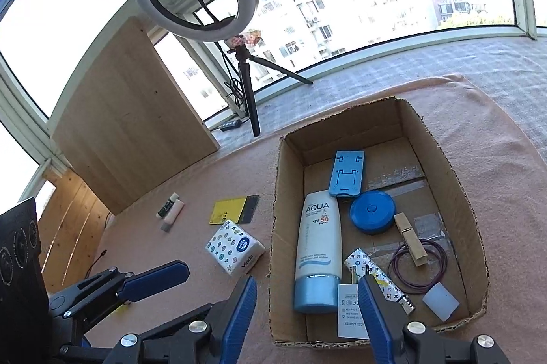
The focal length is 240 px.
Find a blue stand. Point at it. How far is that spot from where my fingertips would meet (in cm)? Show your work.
Where the fingertips would meet: pixel (308, 284), depth ≈ 12.9 cm
Blue stand: pixel (346, 175), depth ≈ 28.6 cm
Ahead = object depth - fingertip depth = 28.6 - 12.9 = 15.7 cm
Right of the fingertips ≈ 4.8 cm
Down from the fingertips ≈ -8.7 cm
Total distance = √(ahead² + right² + down²) = √(15.7² + 4.8² + (-8.7)²) = 18.6 cm
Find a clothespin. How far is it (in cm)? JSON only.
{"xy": [411, 240], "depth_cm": 21.0}
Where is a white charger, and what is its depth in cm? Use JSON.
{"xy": [350, 316], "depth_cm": 18.6}
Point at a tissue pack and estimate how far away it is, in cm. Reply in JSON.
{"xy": [235, 253], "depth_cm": 28.7}
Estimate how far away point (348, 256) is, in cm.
24.9
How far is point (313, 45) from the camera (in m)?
0.49
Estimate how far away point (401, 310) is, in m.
0.09
